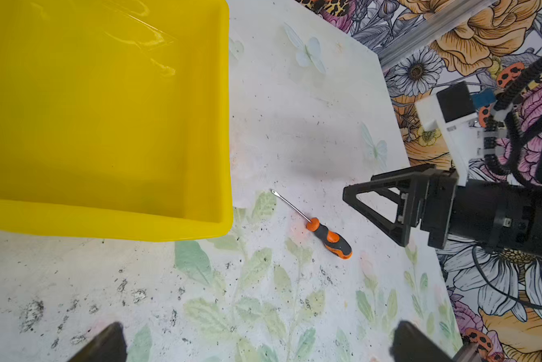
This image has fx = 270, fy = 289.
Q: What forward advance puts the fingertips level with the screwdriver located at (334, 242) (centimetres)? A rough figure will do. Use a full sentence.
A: The approach depth from the fingertips to the screwdriver located at (334, 242) is about 25 centimetres.
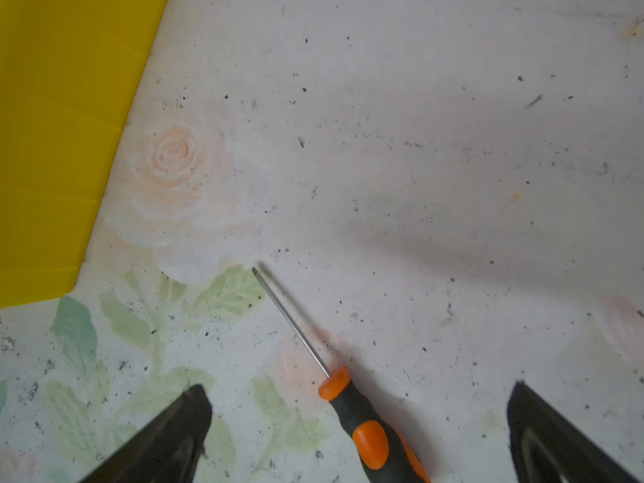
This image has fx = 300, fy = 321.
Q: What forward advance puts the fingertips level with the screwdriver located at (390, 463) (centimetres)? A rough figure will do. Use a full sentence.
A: The approach depth from the fingertips to the screwdriver located at (390, 463) is about 2 centimetres.
